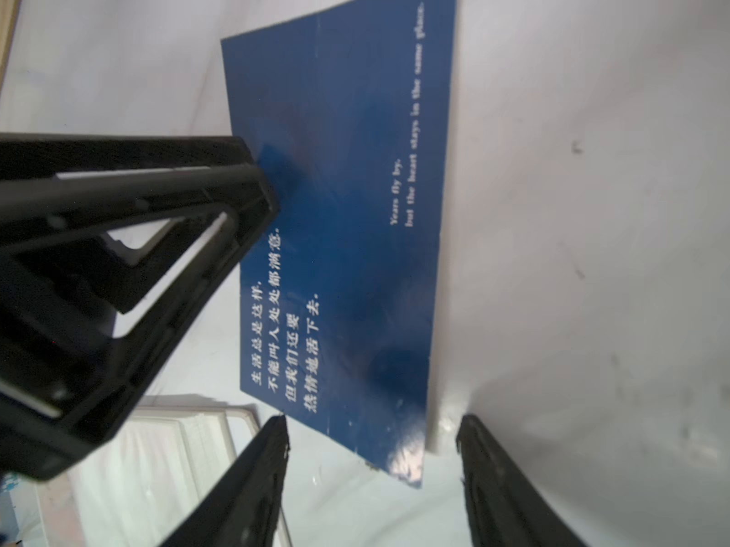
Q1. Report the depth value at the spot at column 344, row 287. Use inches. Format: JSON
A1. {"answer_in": 4.4}

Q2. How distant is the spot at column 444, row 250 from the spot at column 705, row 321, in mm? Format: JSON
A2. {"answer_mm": 59}

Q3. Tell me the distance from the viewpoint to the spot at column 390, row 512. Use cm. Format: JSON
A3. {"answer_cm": 11.8}

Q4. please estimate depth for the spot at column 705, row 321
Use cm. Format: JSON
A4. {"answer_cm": 6.6}

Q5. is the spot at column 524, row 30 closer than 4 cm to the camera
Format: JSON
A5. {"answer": false}

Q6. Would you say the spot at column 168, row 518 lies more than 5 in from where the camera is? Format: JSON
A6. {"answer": true}

